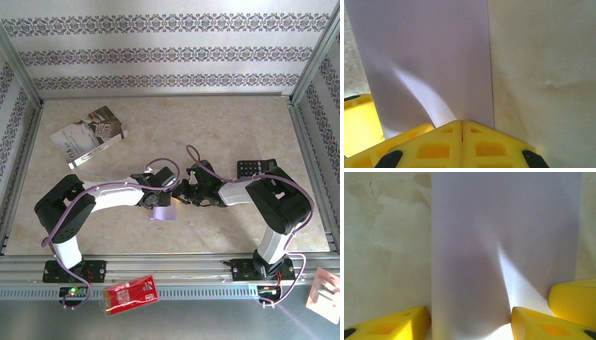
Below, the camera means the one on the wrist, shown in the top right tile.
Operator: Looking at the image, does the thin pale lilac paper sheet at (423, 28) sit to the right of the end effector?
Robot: no
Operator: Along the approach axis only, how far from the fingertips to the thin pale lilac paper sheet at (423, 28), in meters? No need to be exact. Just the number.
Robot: 0.02
